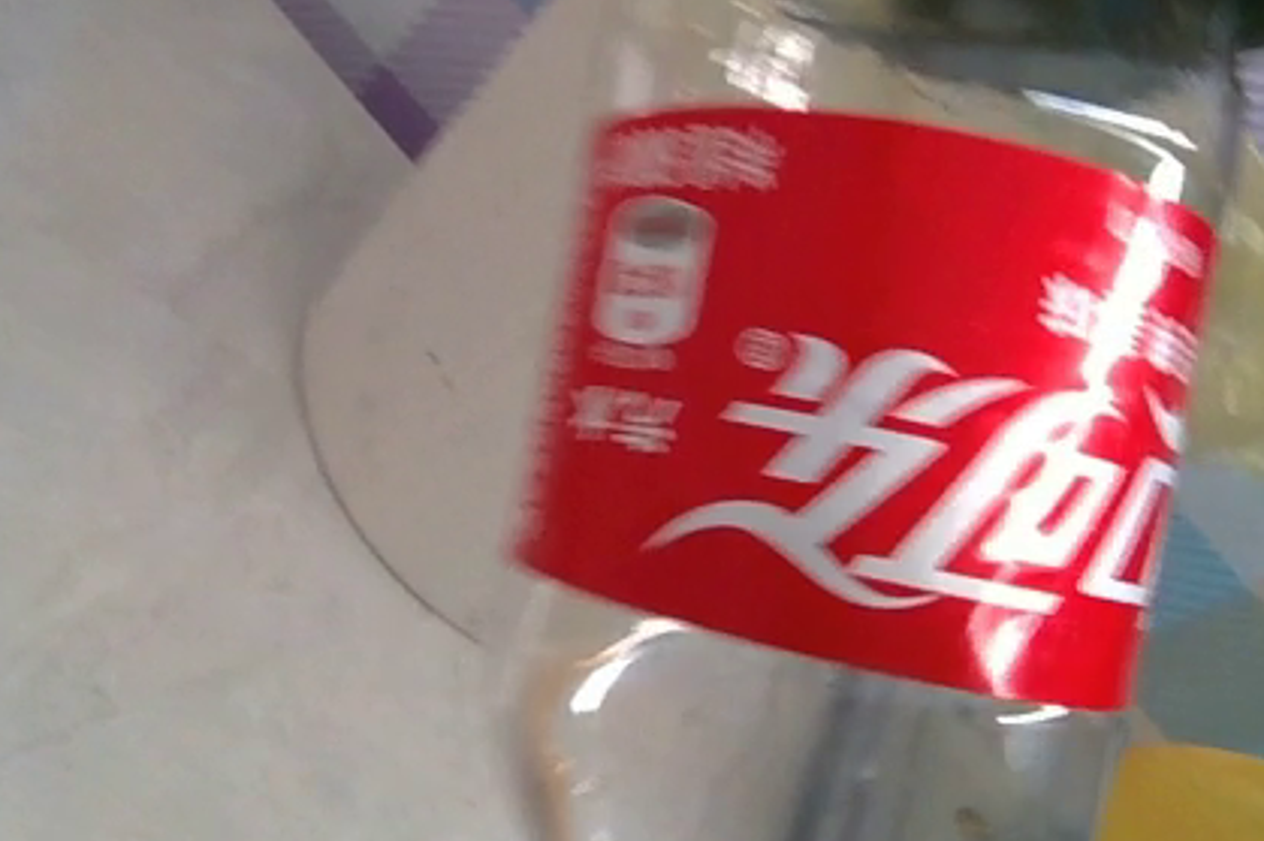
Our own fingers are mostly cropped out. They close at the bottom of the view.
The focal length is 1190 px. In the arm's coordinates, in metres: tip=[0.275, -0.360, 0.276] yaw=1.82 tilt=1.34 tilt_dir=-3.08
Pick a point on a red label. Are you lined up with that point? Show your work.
Red label: pixel (876, 360)
Going straight down, the gripper lands: below the image
Gap right in the image ≈ 0.010 m
Gap up in the image ≈ 0.027 m
Image right, in the arm's axes = (cos(yaw), sin(yaw)) = (cos(1.82), sin(1.82)) = (-0.247, 0.969)
Image up, in the arm's axes = (-sin(yaw), cos(yaw)) = (-0.969, -0.247)
Move = gap right · image right + gap up · image up = 0.010 · (-0.247, 0.969) + 0.027 · (-0.969, -0.247) = (-0.029, 0.003) m
New position = tip + move = (0.275, -0.360) + (-0.029, 0.003) = (0.246, -0.357) m
Distance to move = √((-0.029)² + 0.003²) = 0.029 m
Lined up (within 0.02 m)? 0.029 ≥ 0.02, so no
